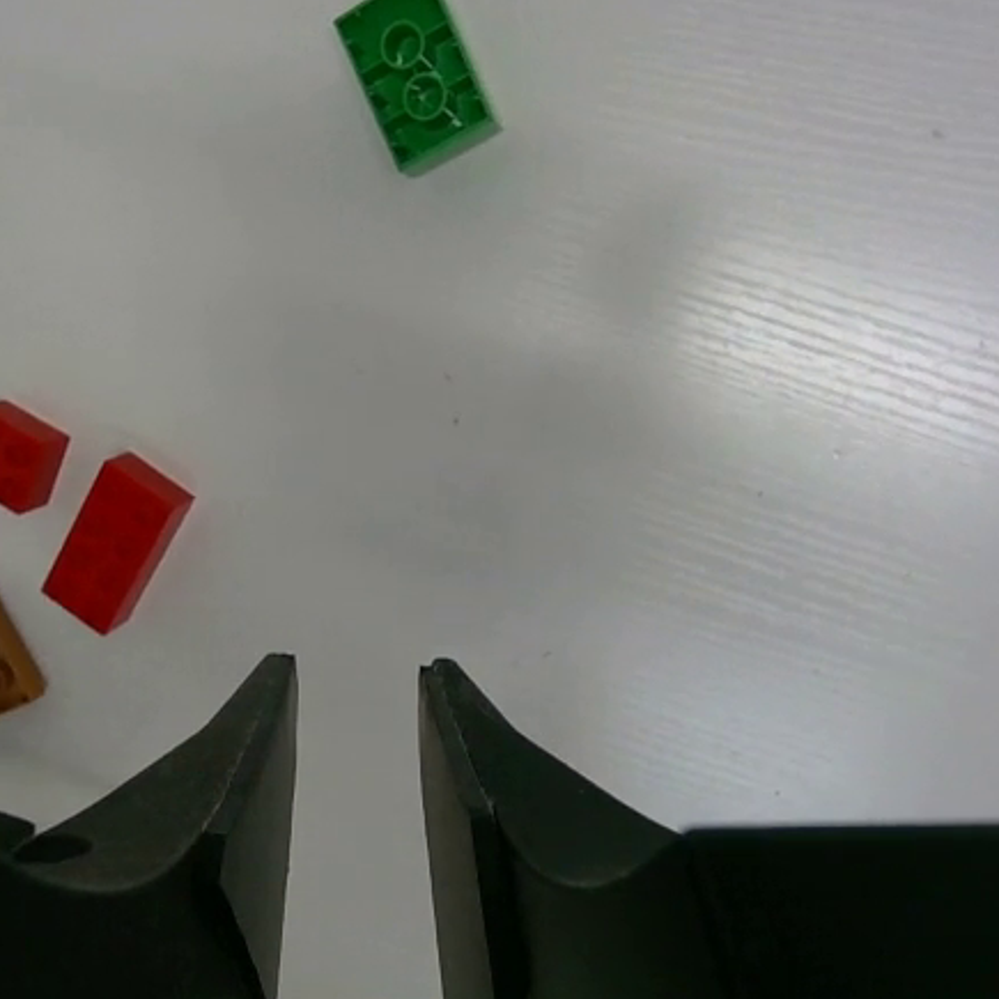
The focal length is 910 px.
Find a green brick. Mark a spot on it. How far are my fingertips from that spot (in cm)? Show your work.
Where the fingertips would meet: at (355, 675), depth: about 14.9 cm
Green brick: at (419, 79), depth: about 26.6 cm
Ahead = object depth - fingertip depth = 26.6 - 14.9 = 11.7 cm
Right of the fingertips: about 1.6 cm
Down from the fingertips: about -15.9 cm
Straight-line distance = sqrt(ahead^2 + right^2 + down^2) = sqrt(11.7^2 + 1.6^2 + (-15.9)^2) = 19.8 cm
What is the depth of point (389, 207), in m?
0.296
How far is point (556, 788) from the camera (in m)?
0.090
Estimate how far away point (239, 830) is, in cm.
8.1
